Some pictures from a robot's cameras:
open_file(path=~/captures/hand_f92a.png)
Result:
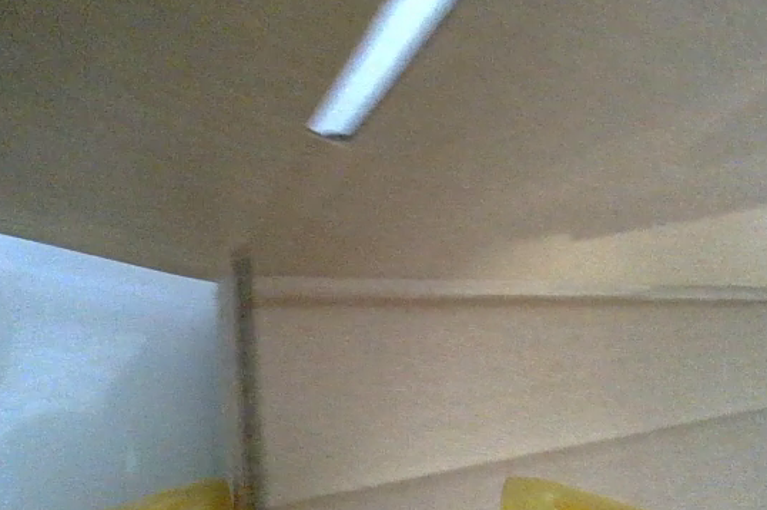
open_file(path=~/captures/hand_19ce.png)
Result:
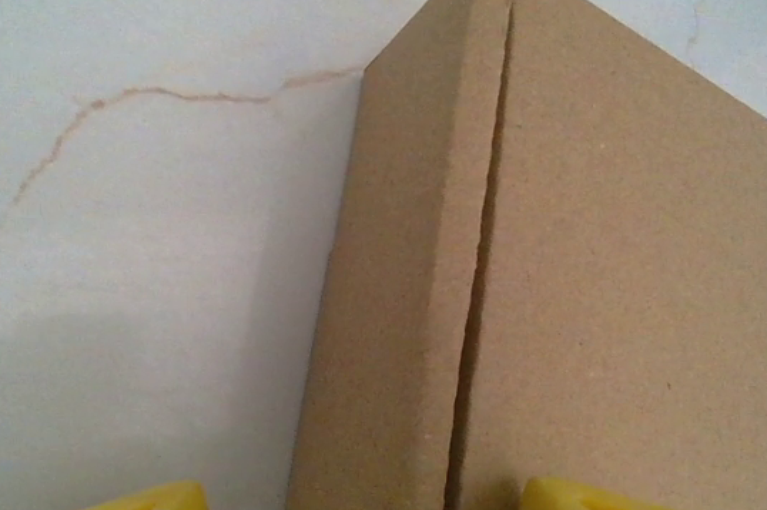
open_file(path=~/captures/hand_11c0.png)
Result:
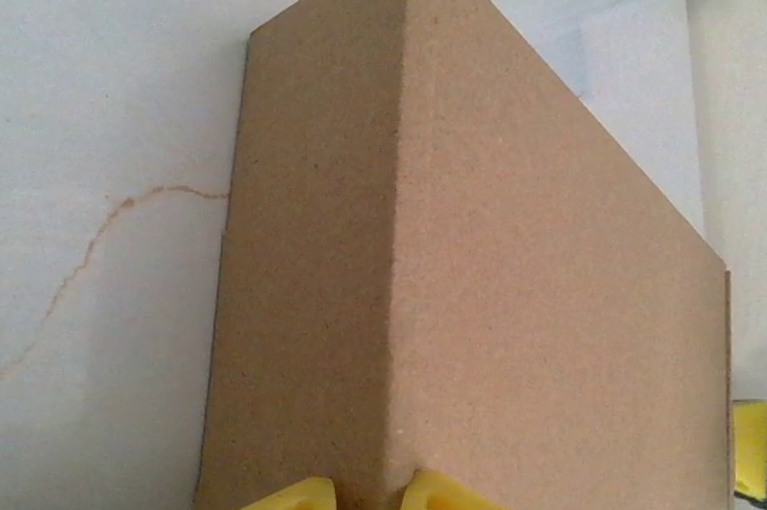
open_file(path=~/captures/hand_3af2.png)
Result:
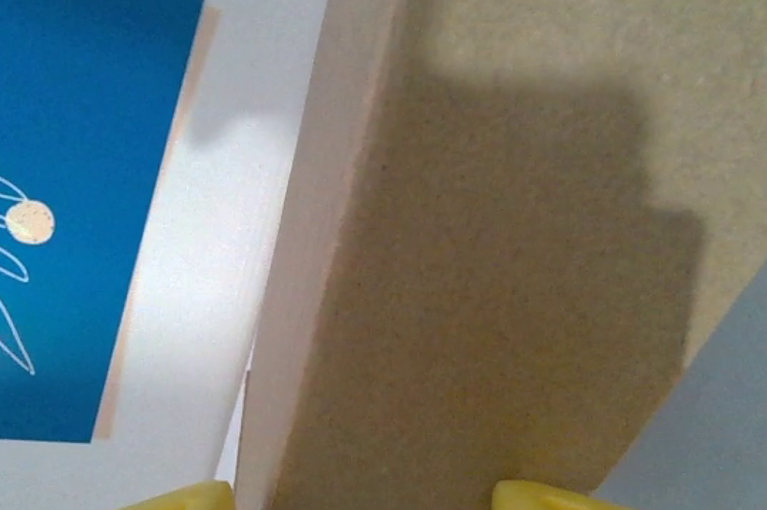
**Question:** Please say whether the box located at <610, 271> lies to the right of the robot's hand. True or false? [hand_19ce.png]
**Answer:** true

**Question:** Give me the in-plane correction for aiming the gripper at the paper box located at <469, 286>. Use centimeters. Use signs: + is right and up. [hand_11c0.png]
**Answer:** [2.0, 2.8]

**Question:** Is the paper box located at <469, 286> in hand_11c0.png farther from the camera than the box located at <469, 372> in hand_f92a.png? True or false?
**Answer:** false

